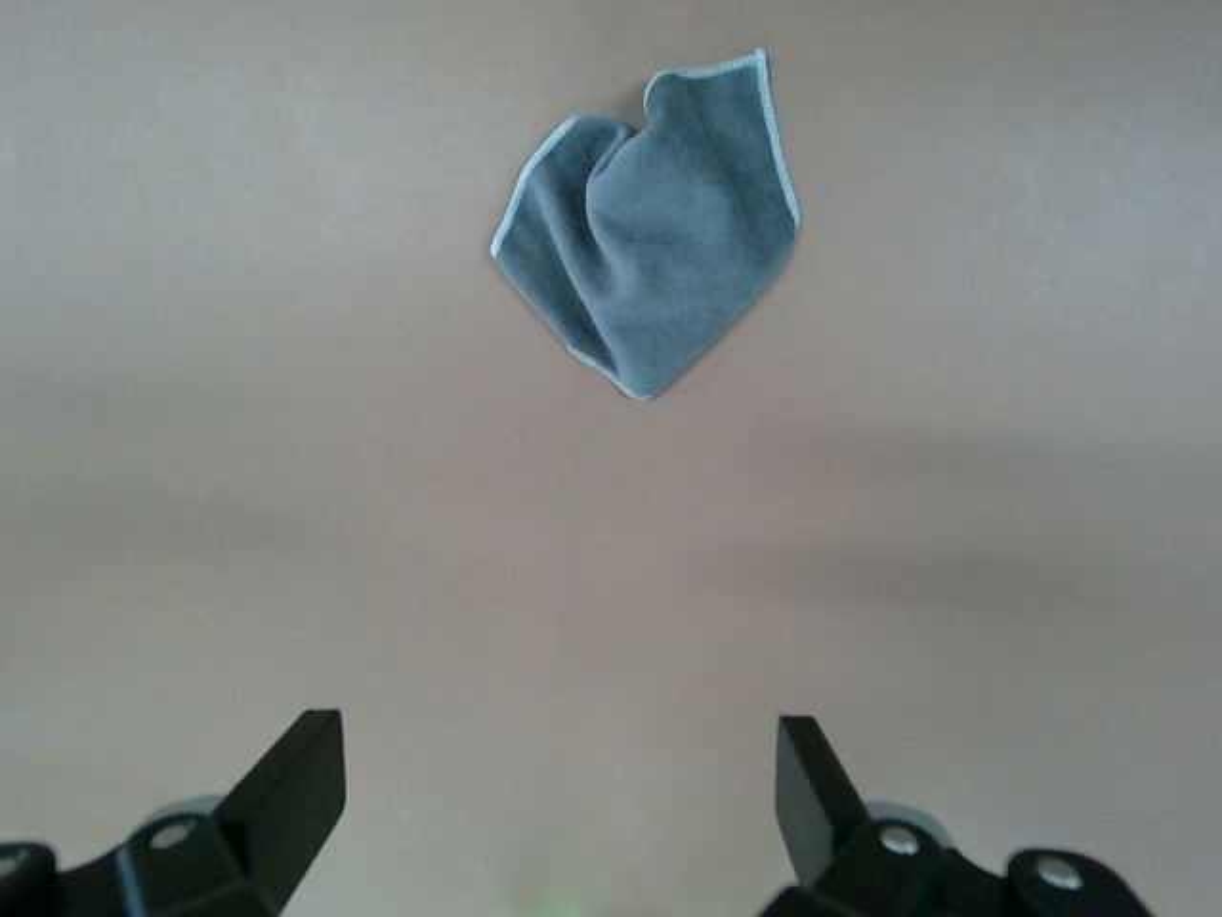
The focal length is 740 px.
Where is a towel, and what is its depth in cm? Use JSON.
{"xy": [638, 237], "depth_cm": 49.0}
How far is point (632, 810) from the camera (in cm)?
62.1
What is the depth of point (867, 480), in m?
0.54
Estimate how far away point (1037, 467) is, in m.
0.53
